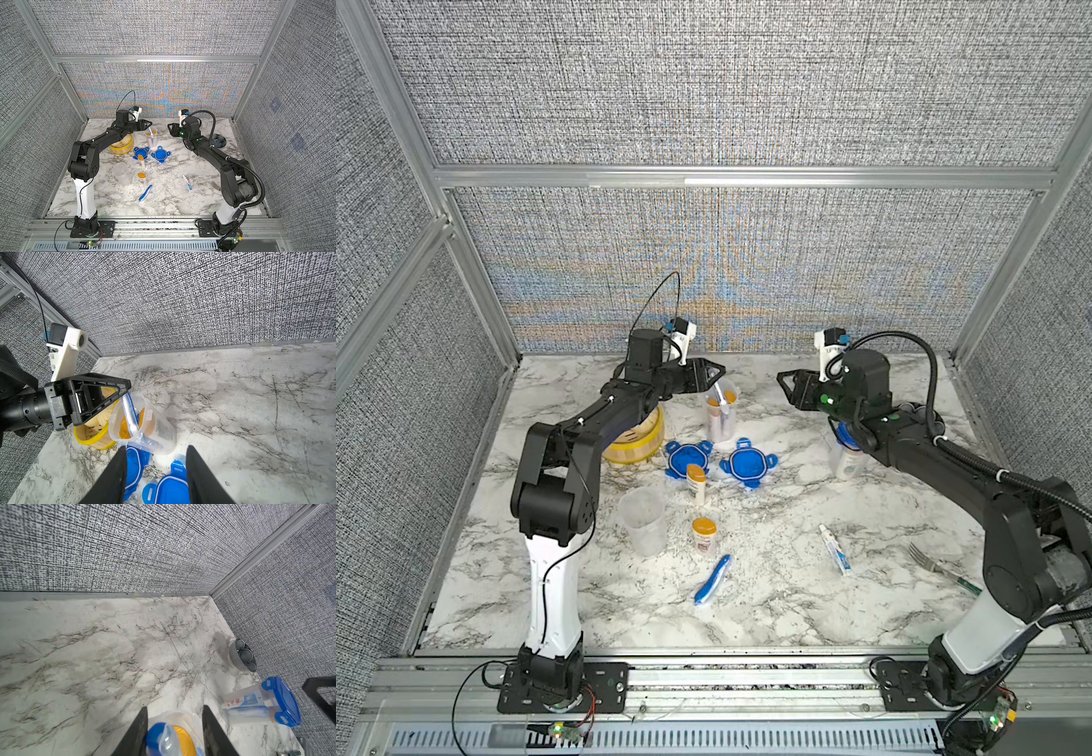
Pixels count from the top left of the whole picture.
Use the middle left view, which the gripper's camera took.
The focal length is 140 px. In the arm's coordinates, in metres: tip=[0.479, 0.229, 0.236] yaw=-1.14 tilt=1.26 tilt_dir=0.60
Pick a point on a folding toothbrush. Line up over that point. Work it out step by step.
Folding toothbrush: pixel (129, 413)
Where the gripper would land: (220, 491)
Offset right in the image ≈ -0.086 m
Offset up in the image ≈ 0.081 m
Image right, in the arm's axes = (cos(yaw), sin(yaw)) = (cos(-1.14), sin(-1.14)) = (0.418, -0.909)
Image up, in the arm's axes = (-sin(yaw), cos(yaw)) = (0.909, 0.418)
Move = offset right · image right + offset up · image up = -0.086 · (0.418, -0.909) + 0.081 · (0.909, 0.418) = (0.038, 0.112) m
Target = tip + move = (0.479, 0.229) + (0.038, 0.112) = (0.517, 0.341) m
Distance to move = √(0.038² + 0.112²) = 0.118 m
Lined up to begin with (within 0.02 m)? 0.118 ≥ 0.02, so no
